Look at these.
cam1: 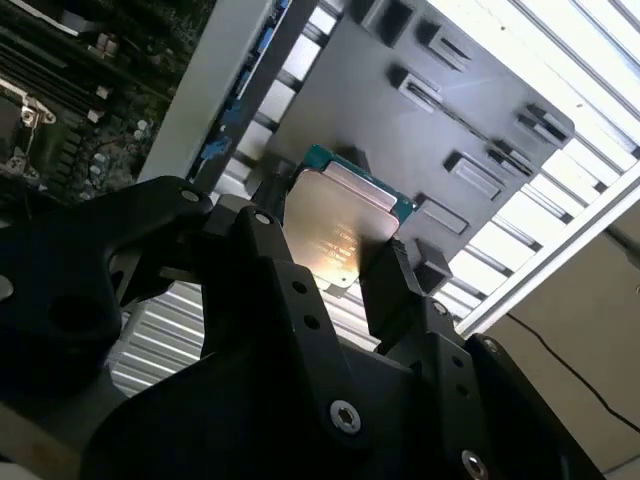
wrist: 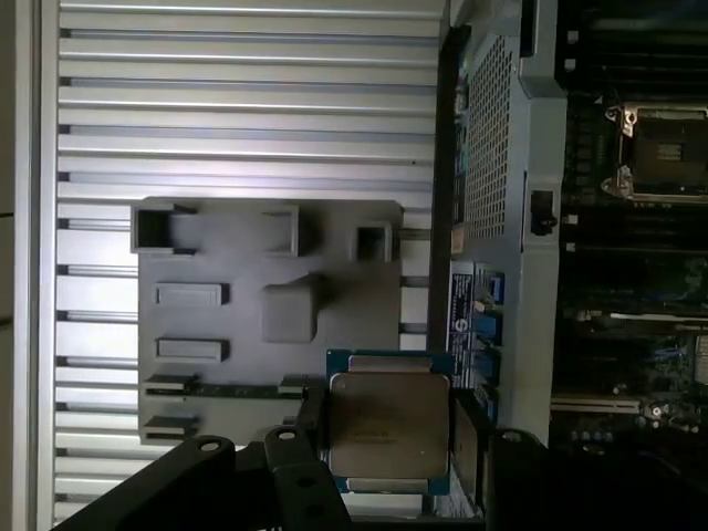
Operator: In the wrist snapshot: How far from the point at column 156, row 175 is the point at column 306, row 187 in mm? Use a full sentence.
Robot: The distance of the point at column 306, row 187 from the point at column 156, row 175 is about 128 mm.
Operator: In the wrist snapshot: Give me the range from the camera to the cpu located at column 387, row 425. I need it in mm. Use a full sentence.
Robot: From the lens, the cpu located at column 387, row 425 is about 155 mm away.
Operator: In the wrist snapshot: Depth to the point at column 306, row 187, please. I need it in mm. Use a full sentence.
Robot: Looking through the camera, the point at column 306, row 187 is about 365 mm away.
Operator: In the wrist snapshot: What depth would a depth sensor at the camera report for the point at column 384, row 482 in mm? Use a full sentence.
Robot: From where the picture was taken, the point at column 384, row 482 is about 157 mm away.
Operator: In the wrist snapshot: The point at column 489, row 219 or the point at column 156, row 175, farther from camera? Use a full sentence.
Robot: Of the point at column 489, row 219 and the point at column 156, row 175, the one with the larger depth is the point at column 156, row 175.
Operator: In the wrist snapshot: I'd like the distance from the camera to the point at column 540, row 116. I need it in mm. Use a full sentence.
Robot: Judging by eye, the point at column 540, row 116 is 189 mm from the camera.
